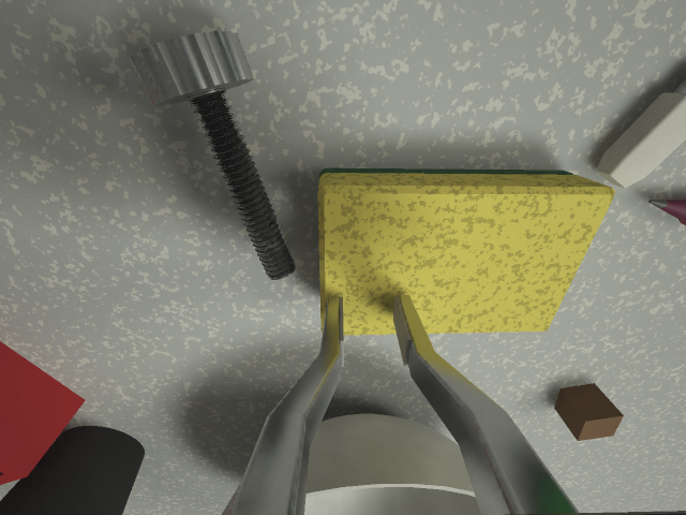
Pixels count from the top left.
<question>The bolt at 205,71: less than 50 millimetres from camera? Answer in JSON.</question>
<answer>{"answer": false}</answer>
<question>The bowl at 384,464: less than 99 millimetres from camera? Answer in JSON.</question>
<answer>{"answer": false}</answer>
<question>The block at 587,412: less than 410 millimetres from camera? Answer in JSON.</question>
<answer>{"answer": true}</answer>
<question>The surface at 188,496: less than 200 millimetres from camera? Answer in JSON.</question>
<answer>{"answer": false}</answer>
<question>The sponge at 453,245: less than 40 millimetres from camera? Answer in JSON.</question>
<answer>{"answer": false}</answer>
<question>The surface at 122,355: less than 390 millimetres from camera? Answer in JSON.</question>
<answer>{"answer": true}</answer>
